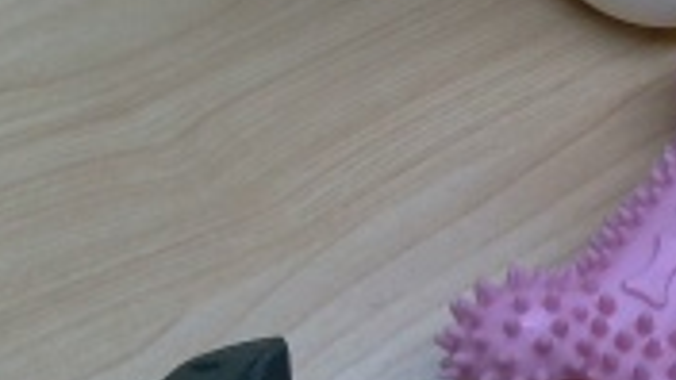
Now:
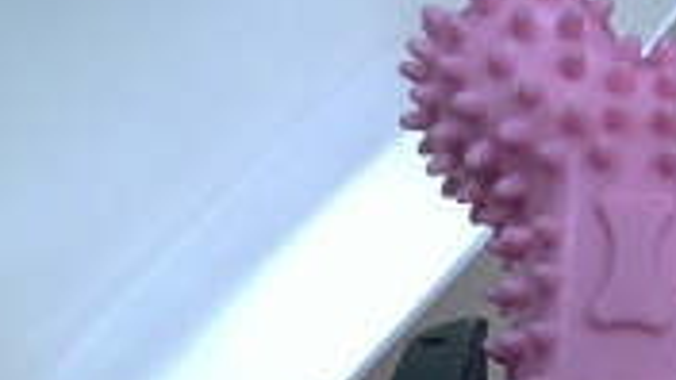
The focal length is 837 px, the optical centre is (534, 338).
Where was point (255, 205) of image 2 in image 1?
out of view
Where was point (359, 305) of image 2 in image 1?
out of view
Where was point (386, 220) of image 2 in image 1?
out of view
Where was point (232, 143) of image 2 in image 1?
out of view
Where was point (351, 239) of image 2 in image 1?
out of view
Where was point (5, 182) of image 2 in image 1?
out of view
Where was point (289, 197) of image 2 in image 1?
out of view
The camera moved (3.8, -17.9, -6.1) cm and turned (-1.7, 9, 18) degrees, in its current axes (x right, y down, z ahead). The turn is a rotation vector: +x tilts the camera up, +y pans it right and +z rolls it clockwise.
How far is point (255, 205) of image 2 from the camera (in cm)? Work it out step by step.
Match in image 1: out of view, so can't triangulate
Depth ≈ 34.5 cm
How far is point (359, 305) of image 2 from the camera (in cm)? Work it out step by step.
Match in image 1: out of view, so can't triangulate
Depth ≈ 32.8 cm
